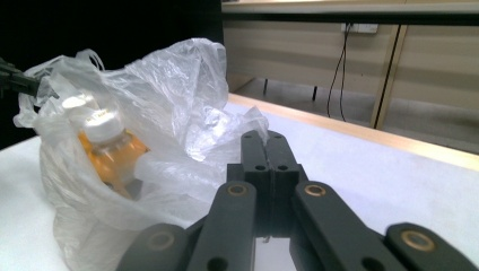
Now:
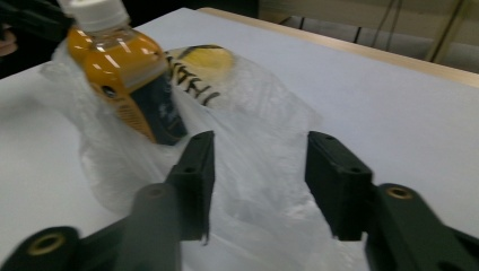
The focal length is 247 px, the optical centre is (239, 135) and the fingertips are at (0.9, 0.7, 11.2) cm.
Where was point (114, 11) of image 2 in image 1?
[116, 126]
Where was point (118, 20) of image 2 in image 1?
[118, 131]
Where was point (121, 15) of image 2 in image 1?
[120, 127]
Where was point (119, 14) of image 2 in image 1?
[118, 127]
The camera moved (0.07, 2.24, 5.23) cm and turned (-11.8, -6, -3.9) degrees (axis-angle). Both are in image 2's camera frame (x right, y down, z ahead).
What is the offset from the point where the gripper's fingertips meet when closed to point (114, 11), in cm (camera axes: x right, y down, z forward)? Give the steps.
Same point in image 1: (116, 126)
Lens distortion: small
Without the rotation = (116, 126) rotated by (11.8, 6, 3.9) degrees = (146, 68)
Parallax in y = 68 - 11 = 57 px
Pixels from centre = 68 - 135 = -67 px
Depth = (focal length × move down - pixels from centre × move ahead) / parallax = (247 × 2.24 - (-67) × 5.23) / 57 = (553.28 - (-350.41)) / 57 = 903.69 / 57 = 15.9 cm
Right of the camera = (x - centre x) × depth / focal length = (114 - 239) × 15.9 / 247 = -8.0 cm
Down from the camera = (y - centre y) × depth / focal length = (11 - 135) × 15.9 / 247 = -8.0 cm
Offset = (right, down, depth) - fingertips = (-8.0, -8.0, 15.9) - (0.9, 0.7, 11.2) = (-8.9, -8.7, 4.7) cm
Between the fingers? no
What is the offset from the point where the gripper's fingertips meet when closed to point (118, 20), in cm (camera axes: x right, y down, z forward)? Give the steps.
Same point in image 1: (118, 131)
Lens distortion: small
Without the rotation = (118, 131) rotated by (11.8, 6, 3.9) degrees = (148, 73)
Parallax in y = 73 - 20 = 53 px
Pixels from centre = 73 - 135 = -62 px
Depth = (focal length × move down - pixels from centre × move ahead) / parallax = (247 × 2.24 - (-62) × 5.23) / 53 = (553.28 - (-324.26)) / 53 = 877.54 / 53 = 16.6 cm
Right of the camera = (x - centre x) × depth / focal length = (118 - 239) × 16.6 / 247 = -8.1 cm
Down from the camera = (y - centre y) × depth / focal length = (20 - 135) × 16.6 / 247 = -7.7 cm
Offset = (right, down, depth) - fingertips = (-8.1, -7.7, 16.6) - (0.9, 0.7, 11.2) = (-9.0, -8.4, 5.4) cm
Between the fingers? no
